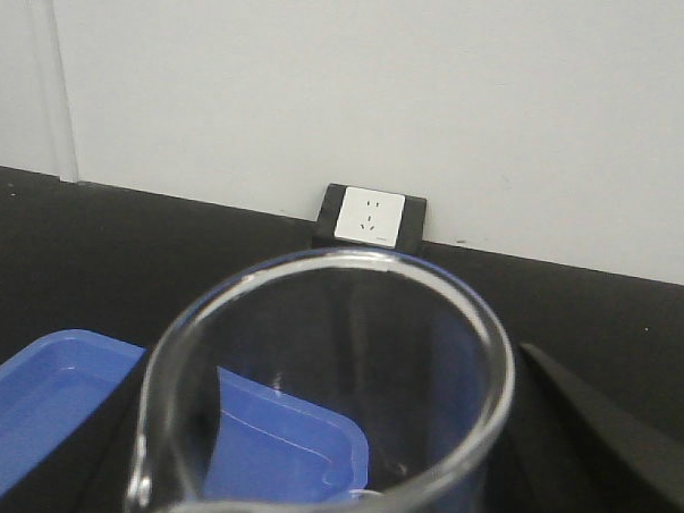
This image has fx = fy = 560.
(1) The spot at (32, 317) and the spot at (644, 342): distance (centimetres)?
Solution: 69.2 centimetres
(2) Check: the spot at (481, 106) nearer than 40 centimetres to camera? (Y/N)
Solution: N
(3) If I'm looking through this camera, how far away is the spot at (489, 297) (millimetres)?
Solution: 718 millimetres
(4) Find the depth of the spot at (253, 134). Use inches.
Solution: 32.4 inches
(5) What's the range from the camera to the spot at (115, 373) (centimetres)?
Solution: 53.1 centimetres
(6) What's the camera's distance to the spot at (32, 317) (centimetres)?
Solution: 60.8 centimetres
